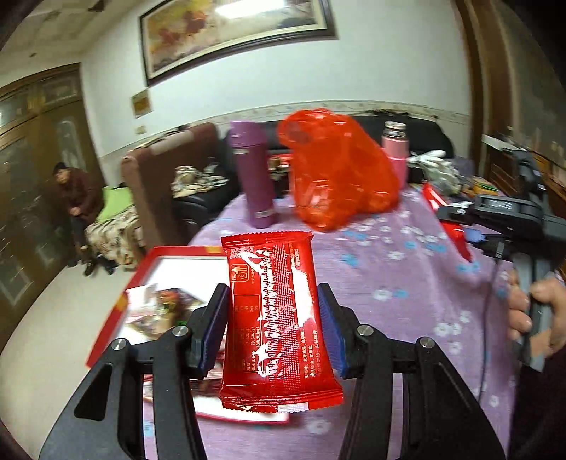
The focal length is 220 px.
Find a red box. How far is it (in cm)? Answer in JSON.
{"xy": [141, 272], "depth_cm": 32.7}
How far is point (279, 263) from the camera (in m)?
0.130
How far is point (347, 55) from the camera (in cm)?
122.6
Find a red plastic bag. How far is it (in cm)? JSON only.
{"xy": [339, 170], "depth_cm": 38.7}
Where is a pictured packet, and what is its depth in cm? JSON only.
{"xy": [159, 308], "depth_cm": 23.1}
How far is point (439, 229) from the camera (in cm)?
36.0
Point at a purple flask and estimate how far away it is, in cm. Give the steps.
Location: (253, 176)
Endpoints: (238, 176), (268, 171)
Size in pixels = √((268 - 238)² + (176 - 171)²) = 30 px
True size ≈ 5.9 cm
Distance from the camera = focal length · true size / size in pixels = 220 · 5.9 / 30 = 43.3 cm
